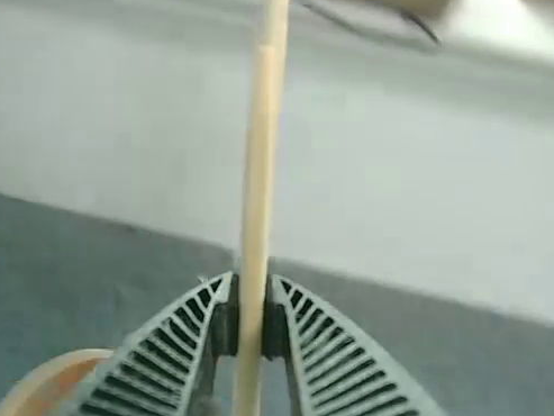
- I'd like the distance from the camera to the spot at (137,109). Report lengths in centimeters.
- Around 45.5 cm.
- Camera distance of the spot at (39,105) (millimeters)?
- Around 478 mm.
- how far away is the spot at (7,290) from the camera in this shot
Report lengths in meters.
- Around 0.467 m.
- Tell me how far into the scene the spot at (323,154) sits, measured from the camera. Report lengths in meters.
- Around 0.441 m.
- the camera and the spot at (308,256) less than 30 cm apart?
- Nope.
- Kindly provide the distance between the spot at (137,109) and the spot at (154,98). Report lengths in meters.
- Around 0.023 m.
